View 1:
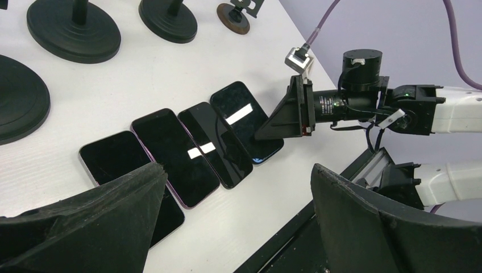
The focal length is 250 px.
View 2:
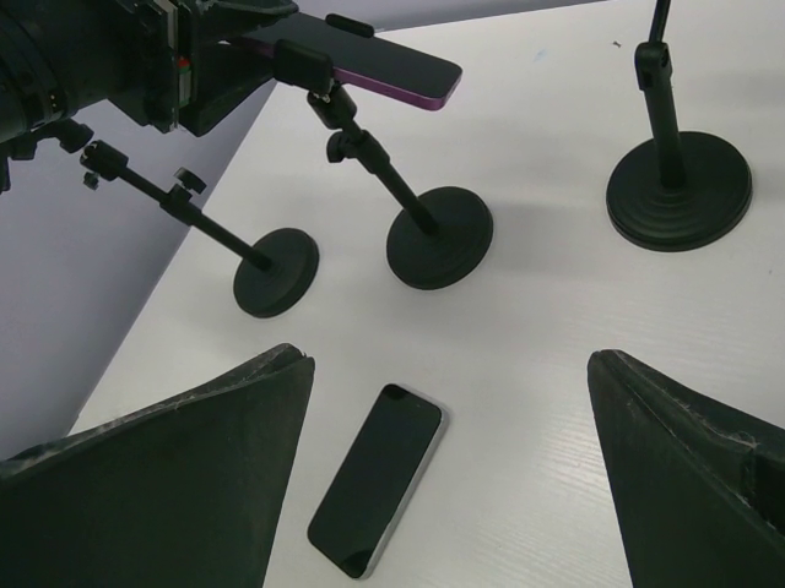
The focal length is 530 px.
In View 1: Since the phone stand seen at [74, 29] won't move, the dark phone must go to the left in the image to meet it.
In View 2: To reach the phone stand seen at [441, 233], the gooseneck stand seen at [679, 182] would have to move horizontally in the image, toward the left.
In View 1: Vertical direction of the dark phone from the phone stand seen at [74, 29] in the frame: down
